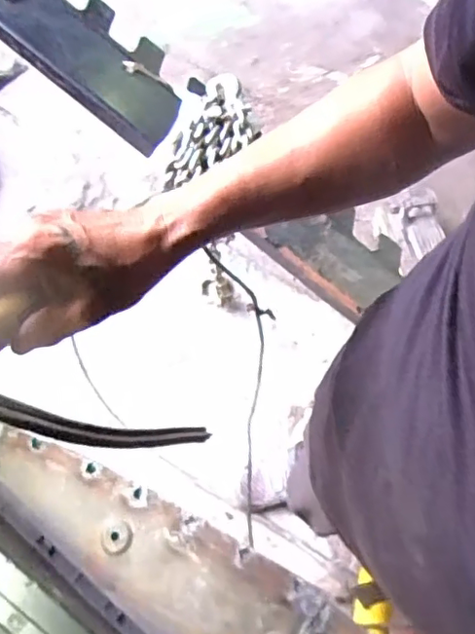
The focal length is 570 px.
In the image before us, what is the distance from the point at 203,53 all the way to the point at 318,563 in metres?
1.509

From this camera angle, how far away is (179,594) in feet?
1.789

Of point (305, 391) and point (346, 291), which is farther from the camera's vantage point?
point (305, 391)

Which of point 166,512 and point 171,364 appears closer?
point 166,512

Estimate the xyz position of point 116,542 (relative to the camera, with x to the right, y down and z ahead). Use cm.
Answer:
(-11.5, 21.1, 56.7)

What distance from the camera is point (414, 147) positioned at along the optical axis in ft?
1.305

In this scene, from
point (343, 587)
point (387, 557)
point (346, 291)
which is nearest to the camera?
point (387, 557)

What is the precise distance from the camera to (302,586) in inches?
21.23

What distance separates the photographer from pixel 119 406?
160.7 cm

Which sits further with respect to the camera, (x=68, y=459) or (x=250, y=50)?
(x=250, y=50)

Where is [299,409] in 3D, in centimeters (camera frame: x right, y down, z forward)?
(14.1, 20.7, 135.0)

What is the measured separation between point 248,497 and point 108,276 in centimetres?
97.8

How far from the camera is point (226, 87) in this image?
994mm

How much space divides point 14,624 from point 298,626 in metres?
0.237

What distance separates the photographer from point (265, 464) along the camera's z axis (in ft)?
4.191

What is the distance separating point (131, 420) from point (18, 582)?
1144mm

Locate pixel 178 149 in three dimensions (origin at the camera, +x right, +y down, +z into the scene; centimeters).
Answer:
(-10.2, -29.1, 96.6)

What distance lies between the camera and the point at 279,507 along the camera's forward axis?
1.230 meters

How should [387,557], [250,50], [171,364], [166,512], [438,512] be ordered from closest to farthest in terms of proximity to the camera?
[438,512] → [387,557] → [166,512] → [171,364] → [250,50]

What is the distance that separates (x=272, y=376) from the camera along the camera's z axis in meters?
1.396

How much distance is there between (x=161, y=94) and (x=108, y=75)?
103 mm

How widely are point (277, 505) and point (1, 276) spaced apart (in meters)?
1.012

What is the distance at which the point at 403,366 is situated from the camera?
352mm
